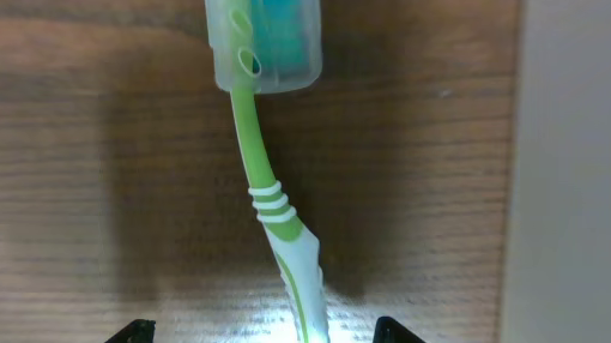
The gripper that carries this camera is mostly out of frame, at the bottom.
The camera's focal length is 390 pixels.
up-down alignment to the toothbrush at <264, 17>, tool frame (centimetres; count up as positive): 7
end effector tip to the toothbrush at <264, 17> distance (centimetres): 8
